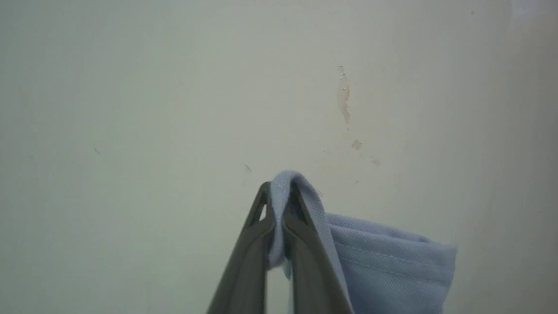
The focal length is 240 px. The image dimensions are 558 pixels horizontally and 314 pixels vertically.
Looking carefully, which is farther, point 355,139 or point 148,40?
point 355,139

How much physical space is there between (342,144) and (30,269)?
0.470 metres

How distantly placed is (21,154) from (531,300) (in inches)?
37.31

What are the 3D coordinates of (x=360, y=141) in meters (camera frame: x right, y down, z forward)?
(0.130, -0.026, 0.386)

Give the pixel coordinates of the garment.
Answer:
[391,273]

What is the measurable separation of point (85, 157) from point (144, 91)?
115mm

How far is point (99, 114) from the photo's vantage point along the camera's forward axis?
315 mm

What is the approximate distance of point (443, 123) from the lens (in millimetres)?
413

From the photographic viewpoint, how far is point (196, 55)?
331mm

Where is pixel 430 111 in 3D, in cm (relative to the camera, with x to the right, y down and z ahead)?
(26.2, -8.0, 40.6)

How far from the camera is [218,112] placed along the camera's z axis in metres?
0.342

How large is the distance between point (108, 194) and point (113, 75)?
157mm

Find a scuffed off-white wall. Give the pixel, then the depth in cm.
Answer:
(170,81), 32.7 cm

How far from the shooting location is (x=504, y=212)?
1.495ft

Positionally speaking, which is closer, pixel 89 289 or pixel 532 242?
pixel 89 289

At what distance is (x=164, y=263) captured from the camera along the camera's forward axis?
344 millimetres

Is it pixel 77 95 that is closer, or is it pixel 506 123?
pixel 77 95

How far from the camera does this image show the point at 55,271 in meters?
0.320

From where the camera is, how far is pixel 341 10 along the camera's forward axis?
0.366 meters
